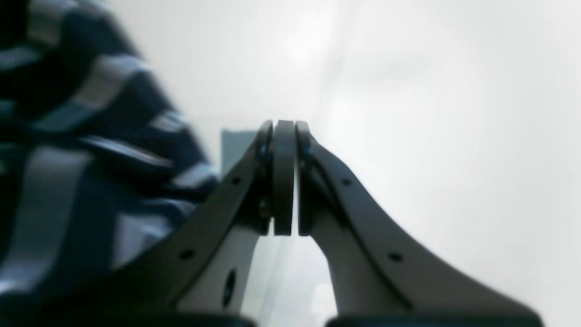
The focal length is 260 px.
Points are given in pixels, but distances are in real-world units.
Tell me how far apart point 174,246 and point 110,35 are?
119 millimetres

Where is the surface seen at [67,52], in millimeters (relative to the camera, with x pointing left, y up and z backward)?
(106, 53, -123)

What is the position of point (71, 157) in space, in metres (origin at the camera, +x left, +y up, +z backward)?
(0.116, 0.003, -0.138)

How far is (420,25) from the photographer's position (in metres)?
0.13

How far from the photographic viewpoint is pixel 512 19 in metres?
0.13

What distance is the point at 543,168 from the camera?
151mm

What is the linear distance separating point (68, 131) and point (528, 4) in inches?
9.49

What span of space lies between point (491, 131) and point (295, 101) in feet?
0.36

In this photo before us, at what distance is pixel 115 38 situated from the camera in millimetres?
125

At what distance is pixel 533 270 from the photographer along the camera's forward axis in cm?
17.0

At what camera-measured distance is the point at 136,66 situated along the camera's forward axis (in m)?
0.13

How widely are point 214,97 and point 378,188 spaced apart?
10.2cm

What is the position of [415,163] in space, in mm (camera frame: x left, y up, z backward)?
(-70, 0, -148)

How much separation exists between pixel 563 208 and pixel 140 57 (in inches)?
10.03

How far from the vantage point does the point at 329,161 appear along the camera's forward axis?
9.1 centimetres

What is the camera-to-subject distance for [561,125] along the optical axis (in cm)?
14.5

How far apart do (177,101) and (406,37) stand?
0.391 ft

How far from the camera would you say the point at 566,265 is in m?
0.17
